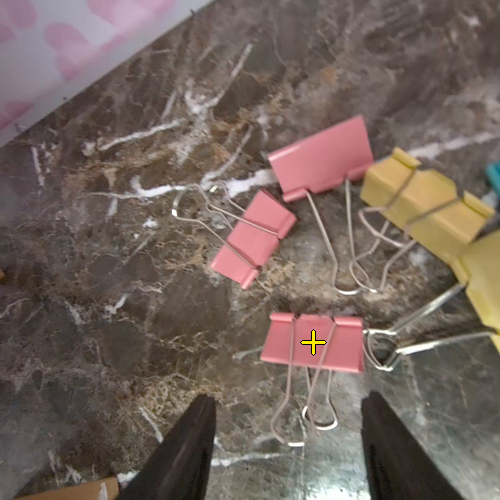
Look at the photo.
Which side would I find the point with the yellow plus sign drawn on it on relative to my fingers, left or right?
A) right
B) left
A
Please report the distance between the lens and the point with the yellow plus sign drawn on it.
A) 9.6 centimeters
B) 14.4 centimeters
B
